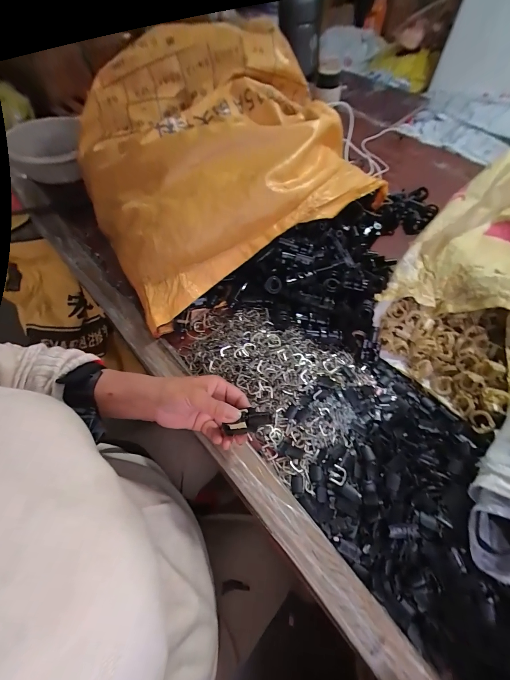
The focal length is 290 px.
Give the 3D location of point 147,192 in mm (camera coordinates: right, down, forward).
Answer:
(-175, -241, 466)

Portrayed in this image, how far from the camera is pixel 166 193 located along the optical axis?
0.447 m

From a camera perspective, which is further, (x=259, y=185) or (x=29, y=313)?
(x=29, y=313)

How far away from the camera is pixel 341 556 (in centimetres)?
29.5

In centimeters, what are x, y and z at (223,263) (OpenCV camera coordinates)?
(-5.1, -12.3, 45.7)

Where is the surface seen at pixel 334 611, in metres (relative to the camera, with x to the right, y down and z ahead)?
(0.075, 0.258, 0.271)

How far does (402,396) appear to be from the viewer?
1.304 ft

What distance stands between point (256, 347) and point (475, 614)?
348 millimetres

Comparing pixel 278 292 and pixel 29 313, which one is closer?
pixel 278 292

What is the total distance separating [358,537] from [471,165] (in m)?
0.876

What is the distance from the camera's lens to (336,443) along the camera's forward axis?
0.364 metres

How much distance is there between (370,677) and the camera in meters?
0.560

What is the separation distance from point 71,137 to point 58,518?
0.839 metres

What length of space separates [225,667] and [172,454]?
0.252 metres

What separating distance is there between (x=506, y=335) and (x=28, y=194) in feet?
3.167

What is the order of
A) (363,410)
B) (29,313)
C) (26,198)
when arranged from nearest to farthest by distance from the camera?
(363,410), (26,198), (29,313)

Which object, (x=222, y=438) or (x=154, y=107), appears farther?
(x=154, y=107)

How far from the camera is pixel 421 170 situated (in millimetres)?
704

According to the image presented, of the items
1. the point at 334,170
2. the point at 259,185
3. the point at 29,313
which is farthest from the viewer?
the point at 29,313

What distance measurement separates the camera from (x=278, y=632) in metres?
0.753

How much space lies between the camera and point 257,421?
0.303 m

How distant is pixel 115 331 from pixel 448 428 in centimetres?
96.1

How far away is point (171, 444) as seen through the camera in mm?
453
